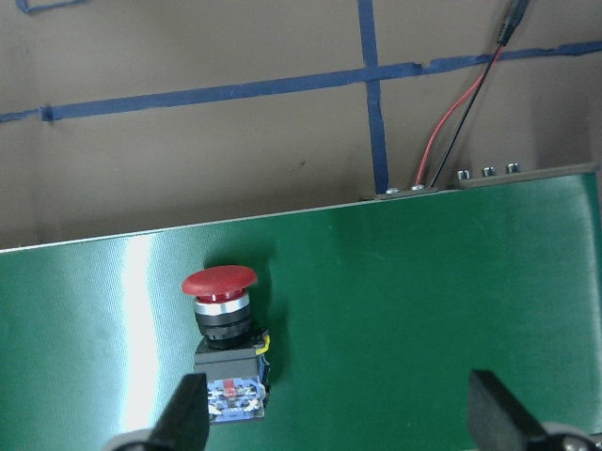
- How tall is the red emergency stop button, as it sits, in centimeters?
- 2.0 cm
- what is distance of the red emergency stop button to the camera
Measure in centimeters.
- 23.3 cm
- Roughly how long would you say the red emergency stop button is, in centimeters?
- 3.8 cm
